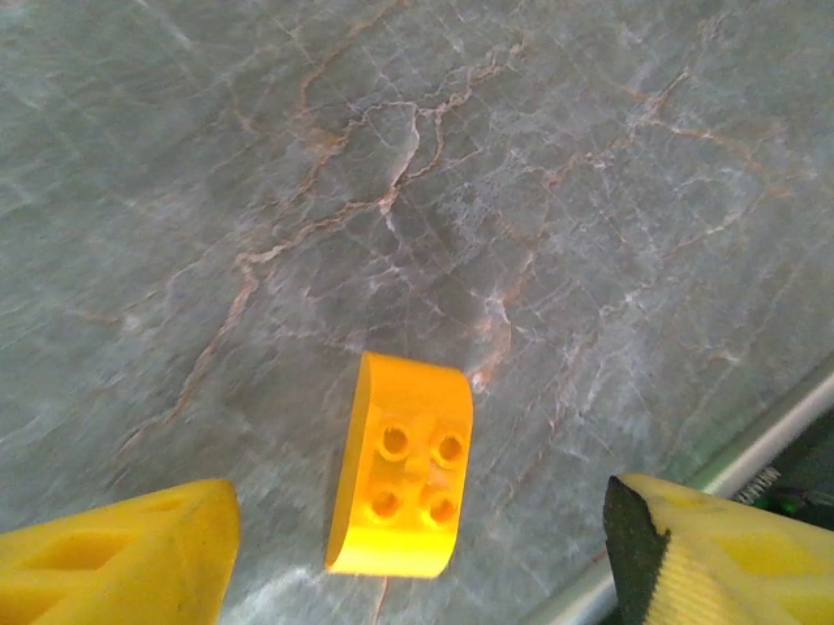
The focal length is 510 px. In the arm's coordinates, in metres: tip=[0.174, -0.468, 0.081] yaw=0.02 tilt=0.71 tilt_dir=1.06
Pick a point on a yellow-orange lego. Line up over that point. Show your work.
Yellow-orange lego: at (402, 470)
Where the gripper would land: (351, 468)
Gap right in the image: about 0.014 m
Gap up in the image: about -0.001 m
Image right, in the arm's axes = (cos(yaw), sin(yaw)) = (cos(0.02), sin(0.02)) = (1.000, 0.020)
Image up, in the arm's axes = (-sin(yaw), cos(yaw)) = (-0.020, 1.000)
Move = gap right * image right + gap up * image up = 0.014 * (1.000, 0.020) + (-0.001) * (-0.020, 1.000) = (0.014, -0.001) m
Target = tip + move = (0.174, -0.468) + (0.014, -0.001) = (0.188, -0.469) m
Length of the move = sqrt(0.014^2 + (-0.001)^2) = 0.014 m
Lined up before moving (within 0.02 m)? 0.014 < 0.02, so yes
